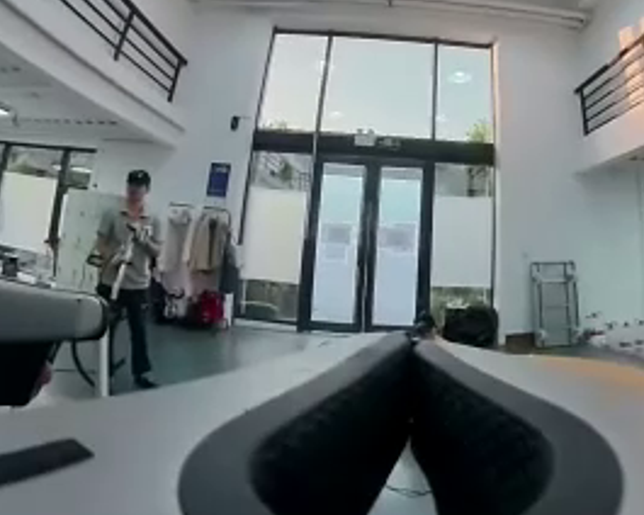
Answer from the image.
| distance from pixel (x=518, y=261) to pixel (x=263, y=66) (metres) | 4.33 |
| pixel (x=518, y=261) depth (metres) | 4.26 |
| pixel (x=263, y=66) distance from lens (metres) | 4.70 |
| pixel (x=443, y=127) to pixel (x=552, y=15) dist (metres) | 2.34 |
